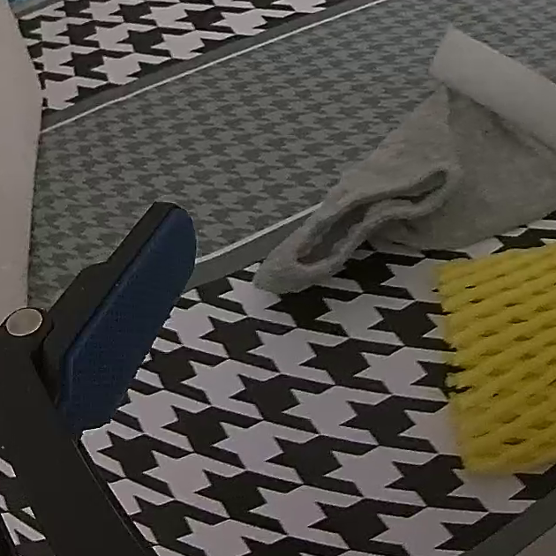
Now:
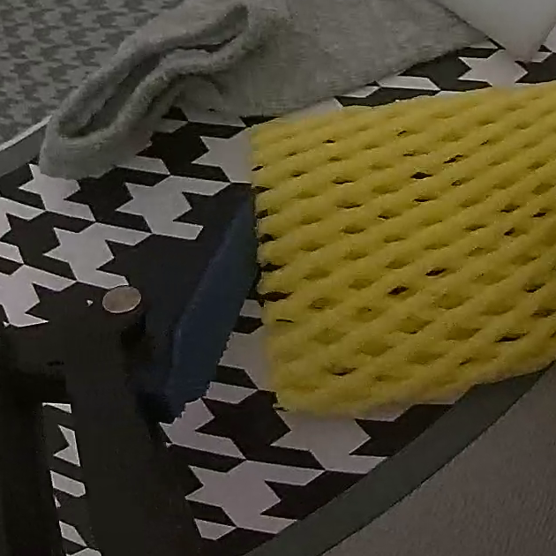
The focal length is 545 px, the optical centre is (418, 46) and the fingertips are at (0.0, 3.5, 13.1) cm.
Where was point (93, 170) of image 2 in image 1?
[296, 287]
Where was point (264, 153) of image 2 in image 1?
[451, 285]
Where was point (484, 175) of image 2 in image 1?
out of view
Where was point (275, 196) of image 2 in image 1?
[461, 316]
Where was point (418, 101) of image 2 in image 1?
out of view
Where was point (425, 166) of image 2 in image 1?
out of view
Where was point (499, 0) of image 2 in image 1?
out of view
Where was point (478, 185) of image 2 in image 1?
out of view
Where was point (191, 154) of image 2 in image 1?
[379, 278]
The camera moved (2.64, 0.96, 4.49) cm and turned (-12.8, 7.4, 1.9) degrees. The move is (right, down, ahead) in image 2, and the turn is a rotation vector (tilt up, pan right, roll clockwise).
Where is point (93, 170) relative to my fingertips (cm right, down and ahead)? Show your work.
In image 1: (296, 287)
Lens distortion: too large to triangulate
Depth ≈ 11.6 cm
Right of the camera ≈ -8.1 cm
Down from the camera ≈ 3.1 cm
From the fingertips = (right, down, depth) - fingertips = (-8.1, 3.1, 11.6) - (0.0, 3.5, 13.1) = (-8.1, -0.4, -1.5) cm
If I closed now, would that point be between the fingertips? no
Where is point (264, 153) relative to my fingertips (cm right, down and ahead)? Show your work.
In image 1: (451, 285)
Lens distortion: significant, but it mostly cancels in the depth
Without the rotation = (451, 285) rotated by (12.8, -7.4, -1.9) degrees = (386, 151)
Parallax in x = 386 - 264 = 122 px
Pixels from centre = 386 - 418 = -32 px
Depth = (focal length × move right - pixels from centre × move ahead) / parallax = (545 × 2.64 - (-32) × 4.49) / 122 = (1438.8 - (-143.68)) / 122 = 1582.48 / 122 = 13.0 cm
Right of the camera = (x - centre x) × depth / focal length = (264 - 418) × 13.0 / 545 = -3.7 cm
Down from the camera = (y - centre y) × depth / focal length = (153 - 46) × 13.0 / 545 = 2.6 cm
From the fingertips = (right, down, depth) - fingertips = (-3.7, 2.6, 13.0) - (0.0, 3.5, 13.1) = (-3.7, -0.9, -0.1) cm
If I closed now, would that point be between the fingertips? maybe
